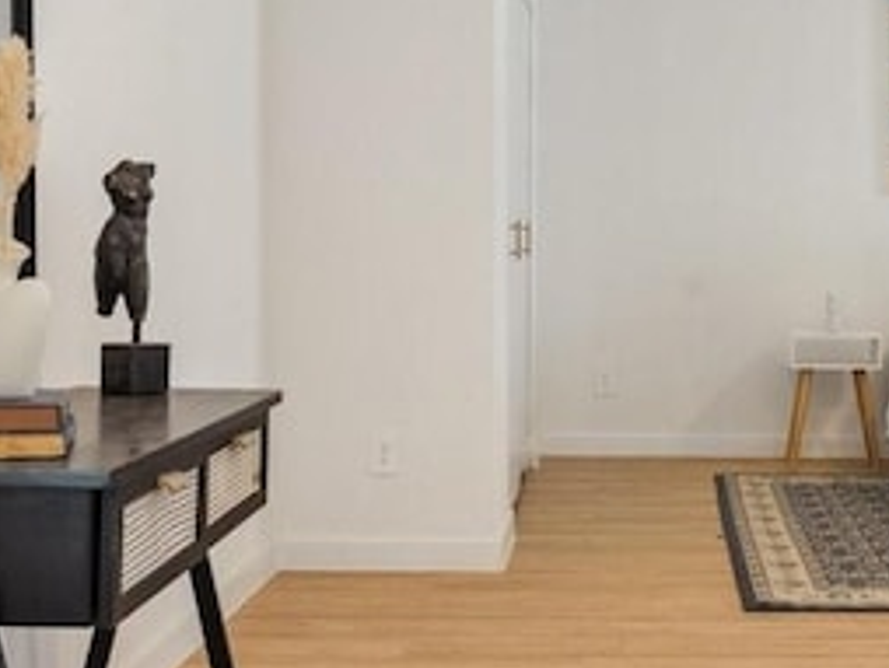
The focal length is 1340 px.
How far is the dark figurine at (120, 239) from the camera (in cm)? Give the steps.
Edges: (141, 160), (131, 341)
Real span ≈ 31.9 cm
Span in pixels = √((141 - 131)² + (341 - 160)²) = 181 px
Depth = focal length × real span / span in pixels = 1340 × 31.9 / 181 = 236.2 cm
